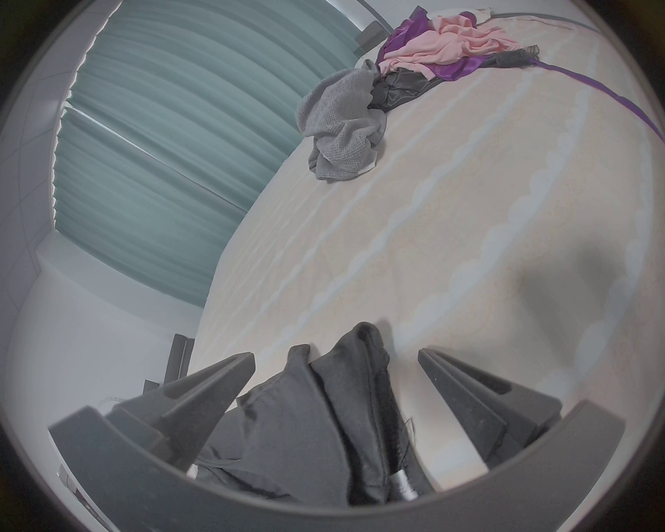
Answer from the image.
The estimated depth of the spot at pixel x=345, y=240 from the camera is 0.19 metres.
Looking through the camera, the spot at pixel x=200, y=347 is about 0.59 metres away.
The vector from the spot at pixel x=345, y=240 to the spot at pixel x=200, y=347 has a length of 0.77 metres.
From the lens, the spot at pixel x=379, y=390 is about 0.10 metres away.
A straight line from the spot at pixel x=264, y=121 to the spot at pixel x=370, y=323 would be 1.52 metres long.
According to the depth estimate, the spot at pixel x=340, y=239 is 0.20 metres from the camera.
